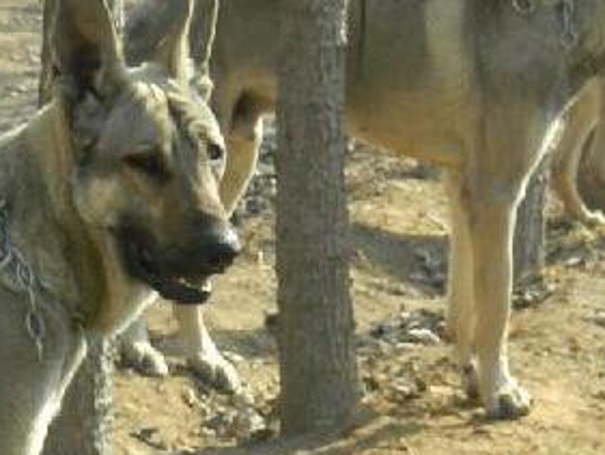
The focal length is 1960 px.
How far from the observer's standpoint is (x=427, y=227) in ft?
43.5

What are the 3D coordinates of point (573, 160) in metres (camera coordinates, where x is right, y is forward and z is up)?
(1.82, 13.36, 0.45)

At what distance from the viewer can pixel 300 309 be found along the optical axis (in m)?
8.85

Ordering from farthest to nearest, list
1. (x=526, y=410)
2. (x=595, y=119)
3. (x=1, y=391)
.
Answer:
(x=595, y=119)
(x=526, y=410)
(x=1, y=391)

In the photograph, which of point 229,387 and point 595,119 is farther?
point 595,119

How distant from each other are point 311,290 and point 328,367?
15.0 inches

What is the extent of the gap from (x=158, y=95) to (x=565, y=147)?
833 centimetres

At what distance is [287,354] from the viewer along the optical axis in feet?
29.3

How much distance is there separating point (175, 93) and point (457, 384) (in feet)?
16.1

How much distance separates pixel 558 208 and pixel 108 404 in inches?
292

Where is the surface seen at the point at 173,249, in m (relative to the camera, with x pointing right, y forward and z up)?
(-0.34, 5.16, -0.06)

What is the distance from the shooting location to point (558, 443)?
8.93 m

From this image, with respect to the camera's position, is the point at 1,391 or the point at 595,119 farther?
the point at 595,119

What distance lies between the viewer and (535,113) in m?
9.59

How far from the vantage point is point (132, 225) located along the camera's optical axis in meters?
5.23

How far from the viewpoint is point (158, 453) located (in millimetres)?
8917

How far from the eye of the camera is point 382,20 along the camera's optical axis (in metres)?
9.96

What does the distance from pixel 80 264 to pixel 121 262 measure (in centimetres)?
14

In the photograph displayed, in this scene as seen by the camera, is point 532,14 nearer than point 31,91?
Yes

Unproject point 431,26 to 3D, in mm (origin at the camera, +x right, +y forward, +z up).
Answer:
(644, 9856, 1002)

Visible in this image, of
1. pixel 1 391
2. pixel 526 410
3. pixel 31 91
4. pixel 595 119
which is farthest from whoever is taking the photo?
pixel 31 91

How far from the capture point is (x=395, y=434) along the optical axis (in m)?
8.96

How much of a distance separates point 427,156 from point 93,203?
16.3ft
